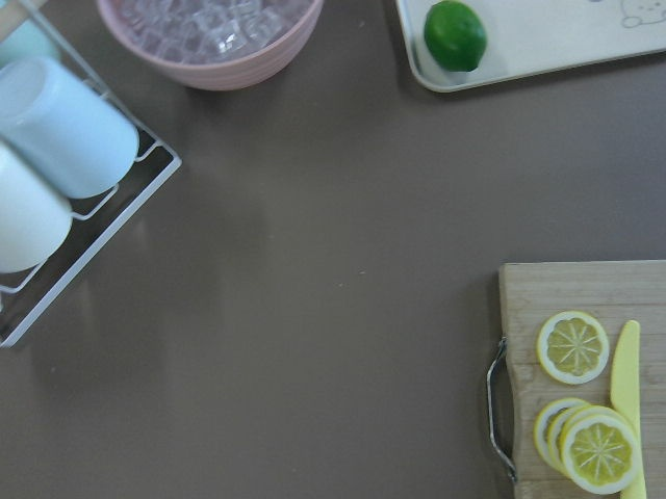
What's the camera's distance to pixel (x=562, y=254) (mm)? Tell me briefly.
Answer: By my estimate, pixel (x=562, y=254) is 431 mm from the camera.
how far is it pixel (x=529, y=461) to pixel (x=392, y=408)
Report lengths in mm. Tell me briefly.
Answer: The distance separating pixel (x=529, y=461) and pixel (x=392, y=408) is roughly 112 mm.
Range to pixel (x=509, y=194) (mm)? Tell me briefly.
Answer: The range from the camera to pixel (x=509, y=194) is 444 mm.
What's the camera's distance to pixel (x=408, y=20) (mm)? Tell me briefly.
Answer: The depth at pixel (x=408, y=20) is 480 mm.
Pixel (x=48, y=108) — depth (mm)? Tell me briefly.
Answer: The photo places pixel (x=48, y=108) at a depth of 306 mm.
